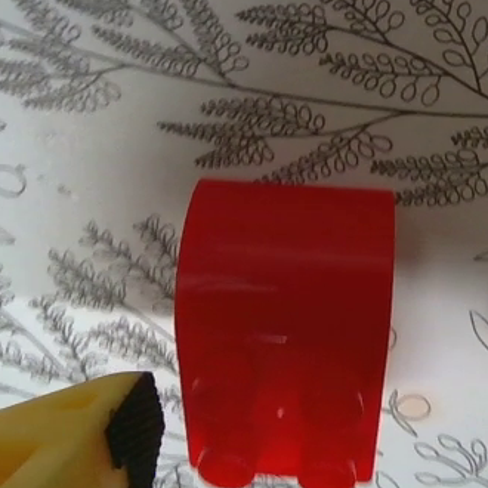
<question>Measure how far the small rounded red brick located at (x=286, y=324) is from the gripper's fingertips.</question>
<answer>0.019 m.</answer>
